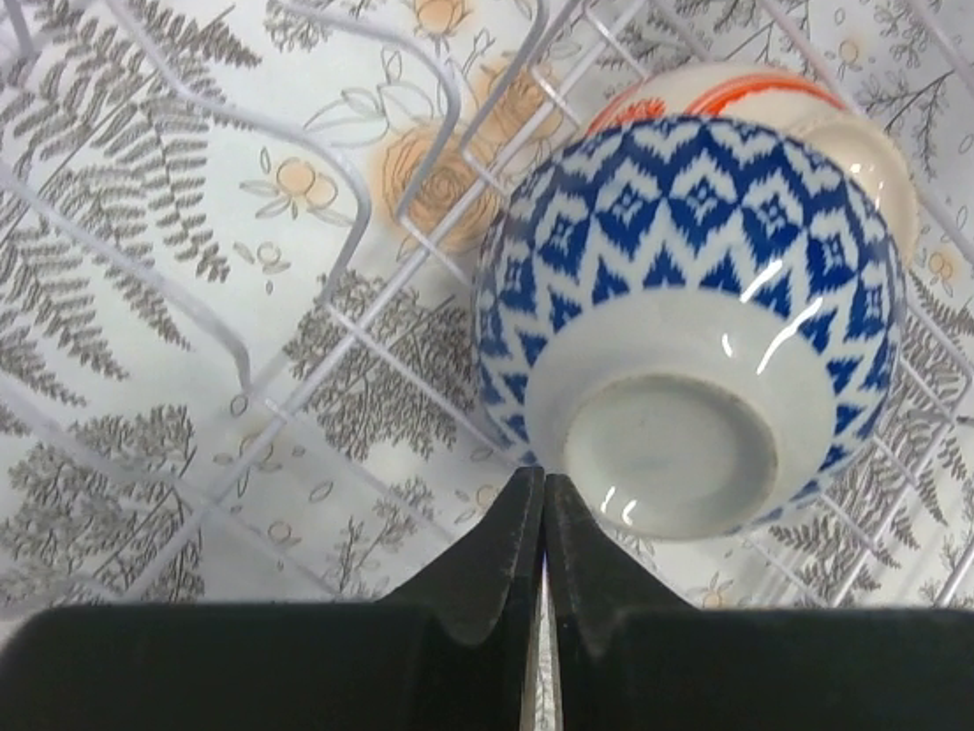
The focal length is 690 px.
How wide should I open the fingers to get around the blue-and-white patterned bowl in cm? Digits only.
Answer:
9.9
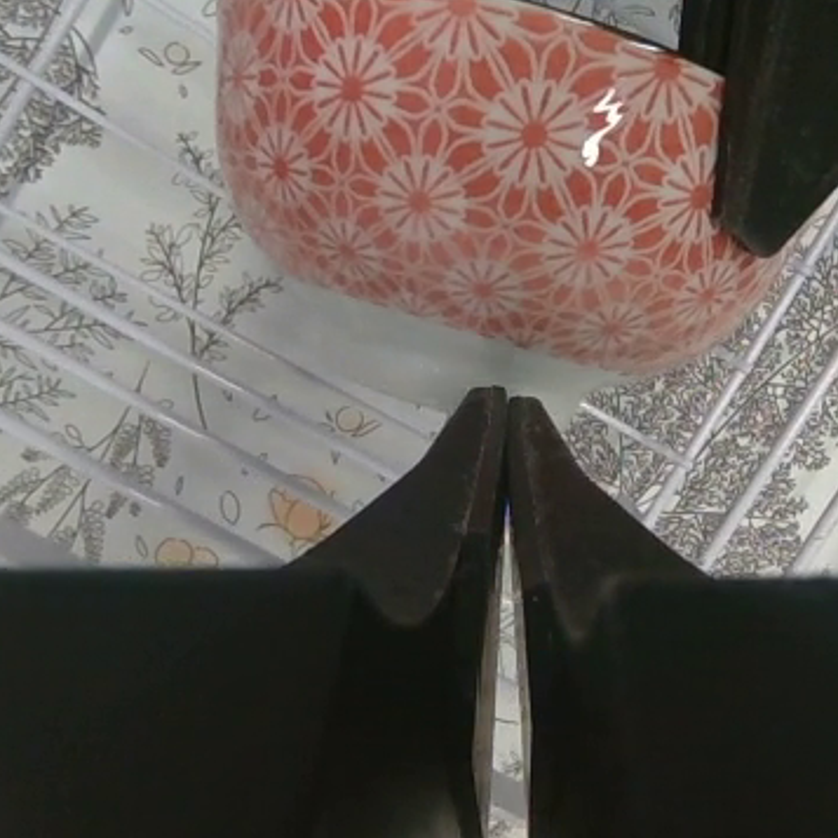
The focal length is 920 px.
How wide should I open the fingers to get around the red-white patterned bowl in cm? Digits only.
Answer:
4.6
